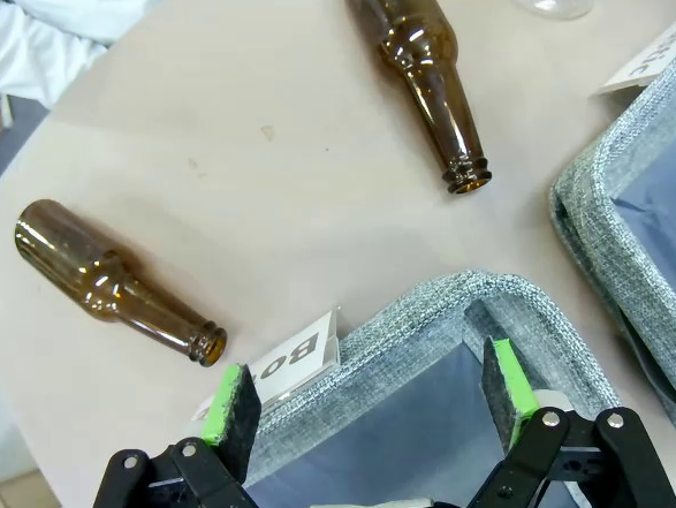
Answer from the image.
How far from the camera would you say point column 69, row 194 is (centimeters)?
approximately 30.4 cm
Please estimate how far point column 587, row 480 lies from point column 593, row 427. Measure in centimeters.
approximately 1.5 cm
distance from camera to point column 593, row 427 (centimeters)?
approximately 8.5 cm
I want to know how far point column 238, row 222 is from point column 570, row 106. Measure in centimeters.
approximately 23.9 cm
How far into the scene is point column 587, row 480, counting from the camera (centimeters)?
approximately 8.2 cm
